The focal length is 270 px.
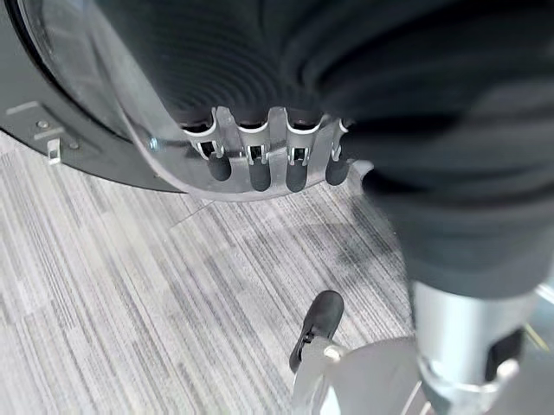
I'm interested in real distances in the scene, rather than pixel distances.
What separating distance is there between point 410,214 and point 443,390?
0.226 feet

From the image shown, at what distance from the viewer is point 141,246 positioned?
1.975ft

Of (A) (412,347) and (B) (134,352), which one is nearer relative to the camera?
(A) (412,347)

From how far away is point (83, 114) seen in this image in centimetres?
21.1

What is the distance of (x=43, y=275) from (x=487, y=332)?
2.581 feet

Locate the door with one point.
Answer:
(87, 104)

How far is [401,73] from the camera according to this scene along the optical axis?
4.4cm

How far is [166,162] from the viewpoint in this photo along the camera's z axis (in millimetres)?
244

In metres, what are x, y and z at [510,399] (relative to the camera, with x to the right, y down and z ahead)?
(0.108, 0.084, 0.128)

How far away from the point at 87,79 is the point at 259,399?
56.8 cm

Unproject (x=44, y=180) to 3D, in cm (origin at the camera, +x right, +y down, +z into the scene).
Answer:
(-57.4, -10.3, 64.8)

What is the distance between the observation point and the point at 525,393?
13.0 cm

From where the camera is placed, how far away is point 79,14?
149mm

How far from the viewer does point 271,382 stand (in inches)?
21.01

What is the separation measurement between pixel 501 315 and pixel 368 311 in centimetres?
52.3

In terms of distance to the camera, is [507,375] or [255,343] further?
[255,343]

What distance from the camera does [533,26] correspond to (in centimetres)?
3.6

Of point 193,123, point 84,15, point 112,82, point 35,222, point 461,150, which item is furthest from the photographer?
point 35,222
